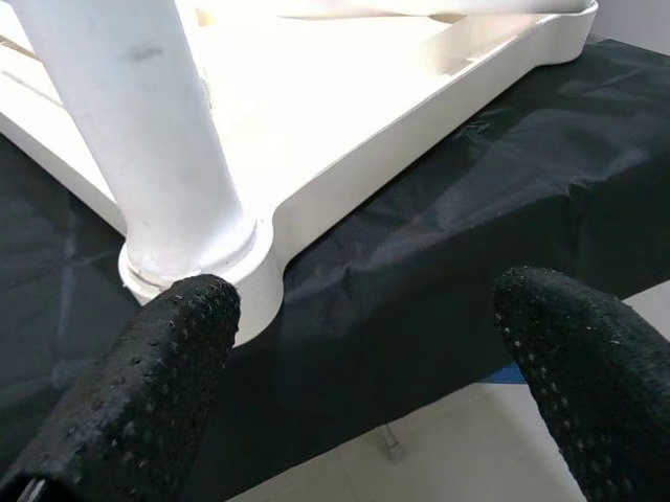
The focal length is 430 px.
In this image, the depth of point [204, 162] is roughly 14 centimeters.
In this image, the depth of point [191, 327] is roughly 8 centimeters.
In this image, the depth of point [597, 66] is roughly 34 centimeters.
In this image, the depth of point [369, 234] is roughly 21 centimeters.
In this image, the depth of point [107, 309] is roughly 19 centimeters.
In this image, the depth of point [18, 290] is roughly 20 centimeters.
